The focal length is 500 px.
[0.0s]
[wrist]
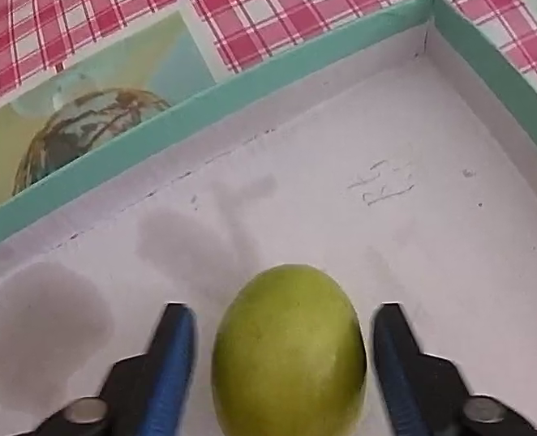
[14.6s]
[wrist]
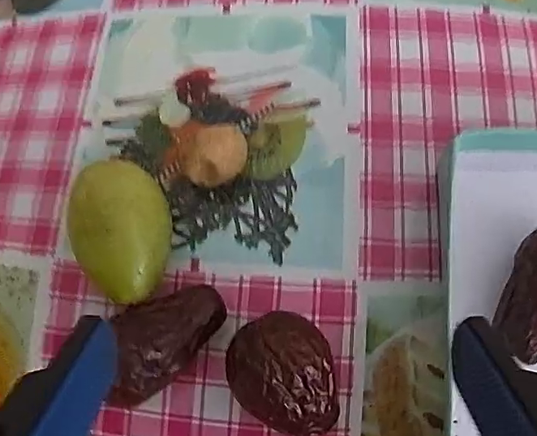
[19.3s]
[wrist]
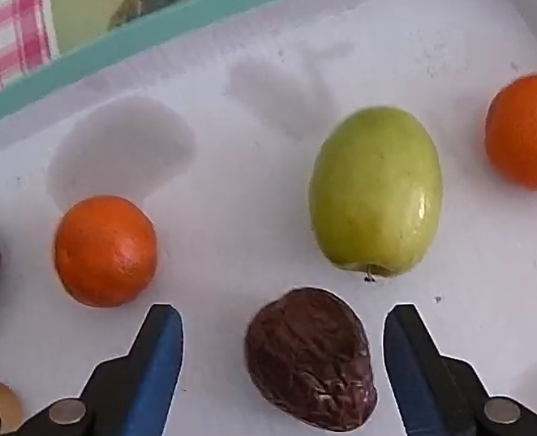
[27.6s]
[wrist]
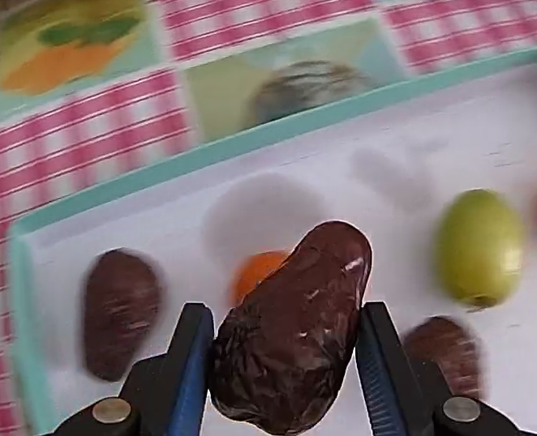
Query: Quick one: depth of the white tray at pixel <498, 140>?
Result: Looks like 239 mm.
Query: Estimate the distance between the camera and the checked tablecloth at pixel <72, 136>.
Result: Estimated at 255 mm.
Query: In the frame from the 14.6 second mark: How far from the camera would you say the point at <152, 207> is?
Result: It's 168 mm away.
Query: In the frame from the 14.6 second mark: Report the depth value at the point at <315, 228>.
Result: Looks like 190 mm.
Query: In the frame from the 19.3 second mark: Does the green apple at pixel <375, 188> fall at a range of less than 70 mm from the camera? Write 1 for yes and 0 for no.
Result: 0
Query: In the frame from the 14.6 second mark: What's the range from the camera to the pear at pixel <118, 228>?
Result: The depth is 160 mm.
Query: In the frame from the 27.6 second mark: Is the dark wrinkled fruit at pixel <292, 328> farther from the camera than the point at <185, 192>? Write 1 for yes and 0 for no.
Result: 0
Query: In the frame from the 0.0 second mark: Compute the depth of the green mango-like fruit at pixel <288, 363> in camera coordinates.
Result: 103 mm or so.
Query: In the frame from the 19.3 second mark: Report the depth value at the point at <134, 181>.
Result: 178 mm.
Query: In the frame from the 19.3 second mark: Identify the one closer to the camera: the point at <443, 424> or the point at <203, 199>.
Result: The point at <443, 424> is closest.
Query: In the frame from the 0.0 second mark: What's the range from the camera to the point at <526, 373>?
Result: Its depth is about 131 mm.
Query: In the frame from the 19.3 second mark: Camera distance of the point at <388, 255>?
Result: It's 131 mm away.
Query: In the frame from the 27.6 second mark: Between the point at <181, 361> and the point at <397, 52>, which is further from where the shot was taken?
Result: My answer is the point at <397, 52>.
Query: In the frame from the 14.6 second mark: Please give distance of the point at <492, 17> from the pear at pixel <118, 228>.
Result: Best guess: 189 mm.
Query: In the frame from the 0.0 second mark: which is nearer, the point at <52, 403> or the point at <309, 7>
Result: The nearer one is the point at <52, 403>.
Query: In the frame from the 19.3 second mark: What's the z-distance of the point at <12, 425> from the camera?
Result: About 146 mm.
